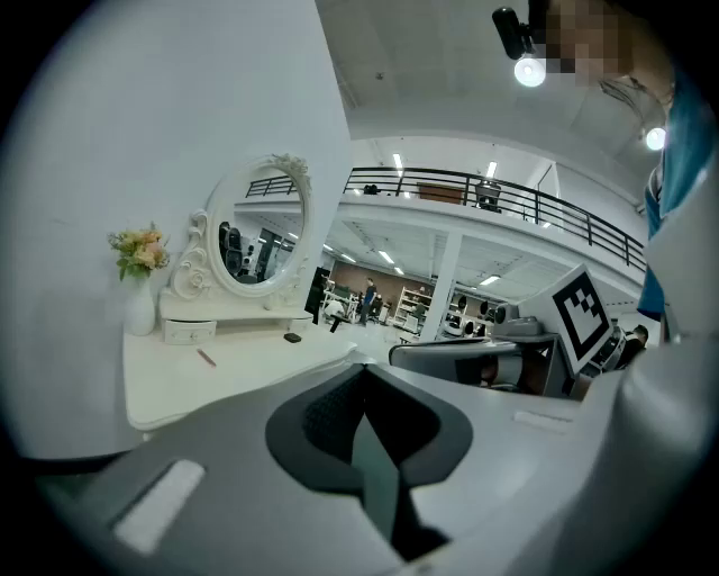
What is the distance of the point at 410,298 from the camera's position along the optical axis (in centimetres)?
579.0

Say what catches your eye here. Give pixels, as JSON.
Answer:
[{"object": "pencil", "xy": [205, 356]}]

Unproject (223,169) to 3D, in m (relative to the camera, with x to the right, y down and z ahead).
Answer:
(-0.506, -0.420, 0.442)

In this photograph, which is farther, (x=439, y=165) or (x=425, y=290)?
(x=425, y=290)

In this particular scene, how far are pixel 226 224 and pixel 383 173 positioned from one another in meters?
3.76

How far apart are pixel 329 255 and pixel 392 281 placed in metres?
2.38

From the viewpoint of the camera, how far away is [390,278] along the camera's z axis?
6021 millimetres

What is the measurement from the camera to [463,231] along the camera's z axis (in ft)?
7.76

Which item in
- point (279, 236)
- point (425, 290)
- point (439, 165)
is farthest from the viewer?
point (425, 290)

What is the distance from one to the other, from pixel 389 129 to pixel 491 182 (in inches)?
105.31

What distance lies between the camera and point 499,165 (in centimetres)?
312.9

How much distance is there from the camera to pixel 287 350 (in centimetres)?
63.2

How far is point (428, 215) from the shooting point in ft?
8.57

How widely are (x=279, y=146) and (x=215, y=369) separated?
2.855ft

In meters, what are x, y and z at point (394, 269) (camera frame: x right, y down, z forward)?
(1.172, -0.534, 5.927)

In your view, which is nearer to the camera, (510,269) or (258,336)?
(258,336)

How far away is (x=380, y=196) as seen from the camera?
3006 millimetres

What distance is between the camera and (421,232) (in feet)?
10.03
